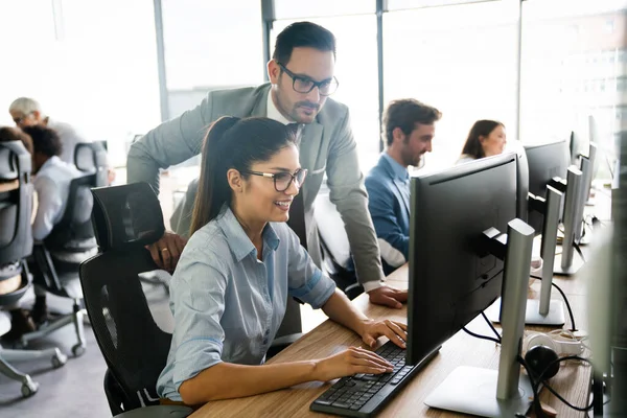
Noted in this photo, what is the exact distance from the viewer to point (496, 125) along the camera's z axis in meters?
3.38

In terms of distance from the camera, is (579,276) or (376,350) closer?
(579,276)

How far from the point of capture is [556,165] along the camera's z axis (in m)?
1.99

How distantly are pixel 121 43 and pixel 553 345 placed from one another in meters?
4.73

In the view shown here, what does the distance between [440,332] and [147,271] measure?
743 mm

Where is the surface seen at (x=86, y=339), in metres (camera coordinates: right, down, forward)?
(-1.28, 0.73, 3.63)

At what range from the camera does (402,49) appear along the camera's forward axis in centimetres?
520

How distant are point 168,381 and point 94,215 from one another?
1.38 ft

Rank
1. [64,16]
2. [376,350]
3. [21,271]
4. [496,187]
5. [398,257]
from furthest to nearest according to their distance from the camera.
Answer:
[64,16] > [21,271] > [398,257] > [376,350] > [496,187]

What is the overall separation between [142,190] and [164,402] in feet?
1.62

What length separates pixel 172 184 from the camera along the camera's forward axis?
4.70 m

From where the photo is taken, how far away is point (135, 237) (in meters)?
1.48

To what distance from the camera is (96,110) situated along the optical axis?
203 inches

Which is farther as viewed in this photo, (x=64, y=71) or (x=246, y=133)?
(x=64, y=71)

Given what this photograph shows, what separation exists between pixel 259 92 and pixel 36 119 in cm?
267

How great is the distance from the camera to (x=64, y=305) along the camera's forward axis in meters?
4.21

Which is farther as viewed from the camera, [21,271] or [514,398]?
[21,271]

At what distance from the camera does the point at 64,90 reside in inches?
193

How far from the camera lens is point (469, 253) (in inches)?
42.3

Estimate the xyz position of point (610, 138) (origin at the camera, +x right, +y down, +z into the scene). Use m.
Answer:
(0.14, -0.03, 0.29)

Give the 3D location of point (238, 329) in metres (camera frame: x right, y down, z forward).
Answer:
(-0.16, 0.26, 1.39)

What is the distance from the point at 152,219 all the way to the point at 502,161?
0.80 meters

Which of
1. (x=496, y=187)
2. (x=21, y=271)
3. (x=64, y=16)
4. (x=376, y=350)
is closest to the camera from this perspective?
(x=496, y=187)
